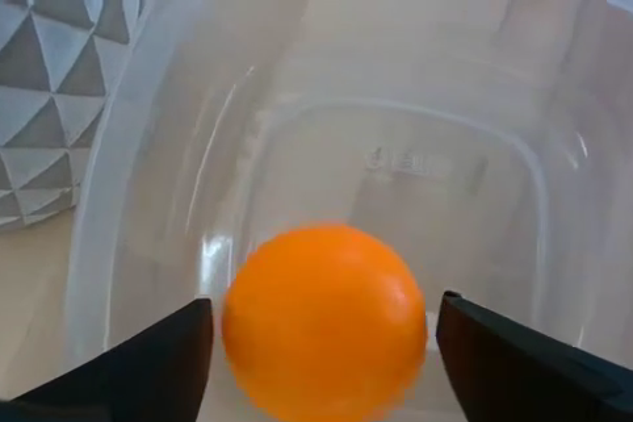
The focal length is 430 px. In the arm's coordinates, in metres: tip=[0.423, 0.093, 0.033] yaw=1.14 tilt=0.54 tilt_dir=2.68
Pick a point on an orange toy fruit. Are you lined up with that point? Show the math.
Orange toy fruit: pixel (326, 326)
Going straight down, the gripper lands at: (321, 315)
Error right in the picture ≈ -0.002 m
Error up in the picture ≈ -0.003 m
Picture right, in the arm's axes = (cos(yaw), sin(yaw)) = (cos(1.14), sin(1.14)) = (0.418, 0.909)
Picture up, in the arm's axes = (-sin(yaw), cos(yaw)) = (-0.909, 0.418)
Move = error right × picture right + error up × picture up = -0.002 × (0.418, 0.909) + (-0.003) × (-0.909, 0.418) = (0.002, -0.003) m
New position = tip + move = (0.423, 0.093) + (0.002, -0.003) = (0.425, 0.090) m
Length of the move = √(0.002² + (-0.003)²) = 0.004 m
Lined up (within 0.02 m)? 0.004 < 0.02, so yes
